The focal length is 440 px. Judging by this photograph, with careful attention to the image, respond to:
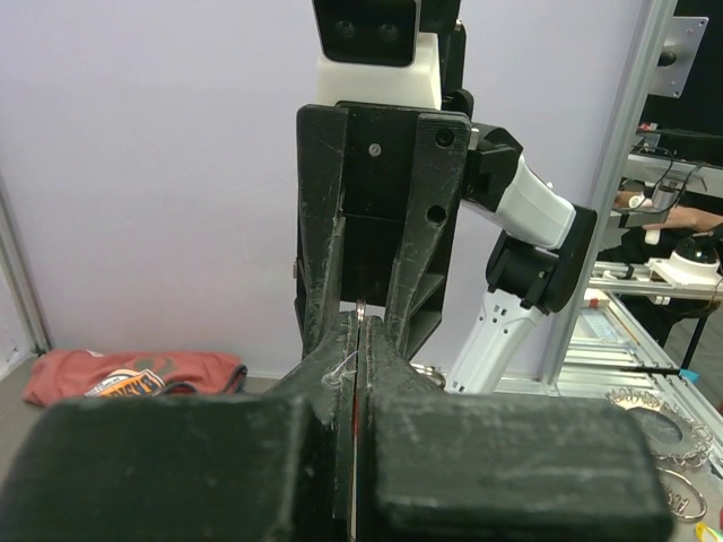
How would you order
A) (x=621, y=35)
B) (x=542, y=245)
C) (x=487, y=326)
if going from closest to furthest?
(x=542, y=245) → (x=487, y=326) → (x=621, y=35)

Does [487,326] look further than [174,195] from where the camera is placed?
No

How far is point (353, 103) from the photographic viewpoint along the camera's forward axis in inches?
7.76

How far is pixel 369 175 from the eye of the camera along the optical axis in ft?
0.658

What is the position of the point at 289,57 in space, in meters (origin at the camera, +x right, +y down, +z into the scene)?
(-0.105, -0.316, 0.644)

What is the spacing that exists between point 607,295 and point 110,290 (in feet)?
3.887

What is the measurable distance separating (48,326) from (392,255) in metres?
0.939

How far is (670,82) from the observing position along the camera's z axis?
77.7cm

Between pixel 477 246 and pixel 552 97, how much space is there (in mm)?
259

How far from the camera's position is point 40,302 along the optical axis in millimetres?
858

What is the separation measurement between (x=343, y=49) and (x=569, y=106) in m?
0.595

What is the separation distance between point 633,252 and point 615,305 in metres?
0.319

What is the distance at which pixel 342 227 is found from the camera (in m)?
0.193

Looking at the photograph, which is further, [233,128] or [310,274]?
[233,128]

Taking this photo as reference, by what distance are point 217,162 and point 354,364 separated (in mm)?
691

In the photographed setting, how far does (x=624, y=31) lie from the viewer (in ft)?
2.031

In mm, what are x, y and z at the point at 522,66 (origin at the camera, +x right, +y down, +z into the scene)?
(237, -305, 647)

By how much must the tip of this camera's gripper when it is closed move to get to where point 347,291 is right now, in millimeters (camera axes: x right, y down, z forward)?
(-5, -7, 80)

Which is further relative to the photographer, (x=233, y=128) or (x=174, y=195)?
(x=174, y=195)

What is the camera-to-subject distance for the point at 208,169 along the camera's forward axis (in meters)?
0.724

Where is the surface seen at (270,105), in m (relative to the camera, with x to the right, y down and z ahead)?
(-0.140, -0.256, 0.676)

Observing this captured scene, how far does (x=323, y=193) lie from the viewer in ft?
0.621

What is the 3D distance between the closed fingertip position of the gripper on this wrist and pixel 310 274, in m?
0.042

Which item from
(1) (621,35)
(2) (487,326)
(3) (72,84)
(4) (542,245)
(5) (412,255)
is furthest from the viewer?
(3) (72,84)

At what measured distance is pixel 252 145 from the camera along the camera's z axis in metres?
0.703

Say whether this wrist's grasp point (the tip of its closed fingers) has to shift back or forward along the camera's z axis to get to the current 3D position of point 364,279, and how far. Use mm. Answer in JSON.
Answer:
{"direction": "forward", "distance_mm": 75}

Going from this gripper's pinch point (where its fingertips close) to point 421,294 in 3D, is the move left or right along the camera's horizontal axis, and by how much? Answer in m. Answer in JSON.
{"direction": "right", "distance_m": 0.029}
